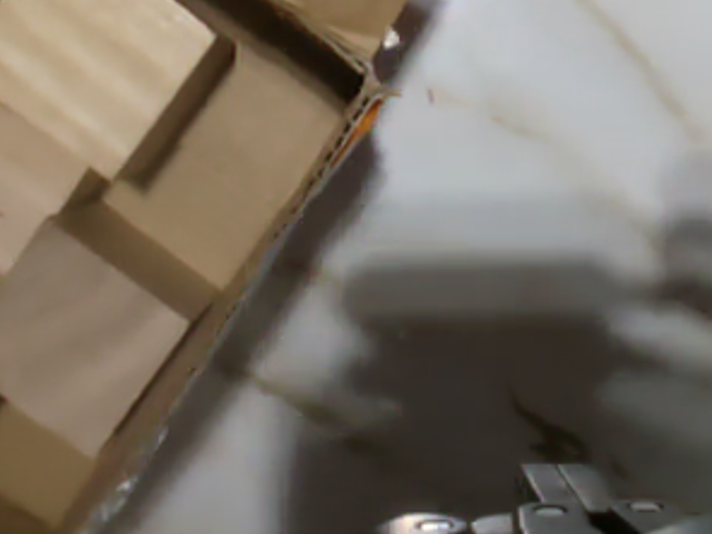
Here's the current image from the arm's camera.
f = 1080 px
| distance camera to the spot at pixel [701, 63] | 40.6 cm |
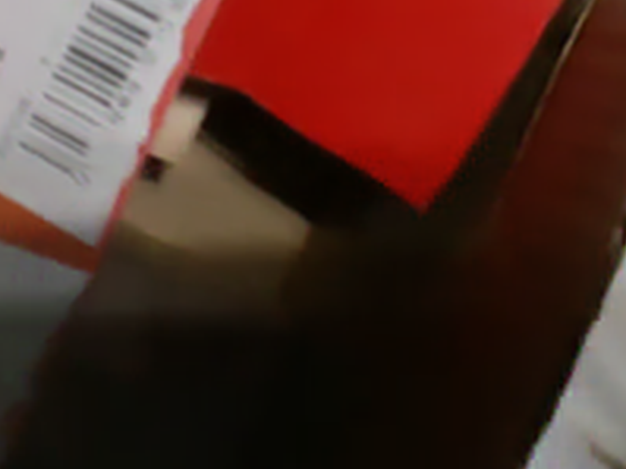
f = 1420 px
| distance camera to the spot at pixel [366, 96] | 28.4 cm |
